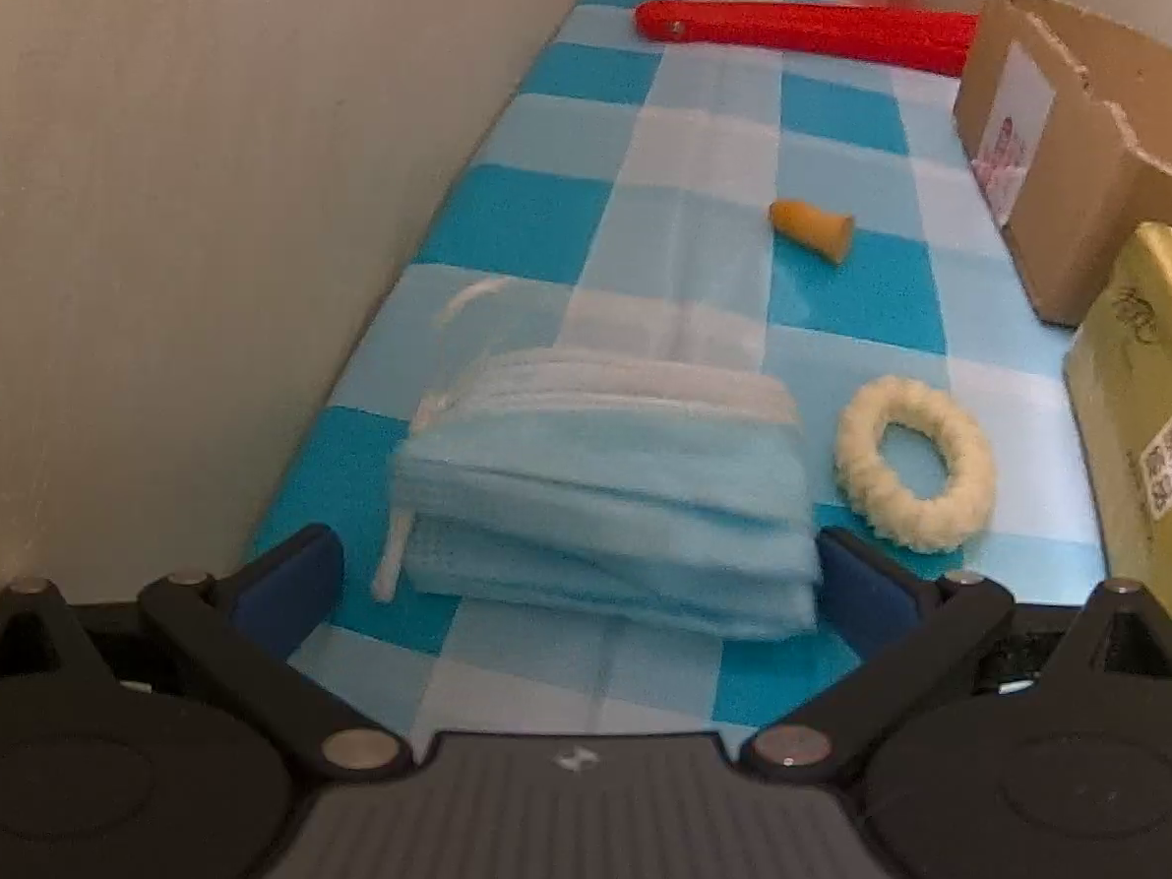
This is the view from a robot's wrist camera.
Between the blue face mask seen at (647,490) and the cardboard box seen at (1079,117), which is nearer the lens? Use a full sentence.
Of the blue face mask seen at (647,490) and the cardboard box seen at (1079,117), the one nearer the lens is the blue face mask.

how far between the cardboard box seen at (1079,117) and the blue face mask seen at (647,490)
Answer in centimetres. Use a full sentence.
The distance separating the cardboard box seen at (1079,117) and the blue face mask seen at (647,490) is roughly 17.1cm.

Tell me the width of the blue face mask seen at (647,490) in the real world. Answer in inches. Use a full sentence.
The span of the blue face mask seen at (647,490) from edge to edge is 2.1in.

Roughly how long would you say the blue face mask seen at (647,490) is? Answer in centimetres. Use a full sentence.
The length of the blue face mask seen at (647,490) is about 8.1cm.

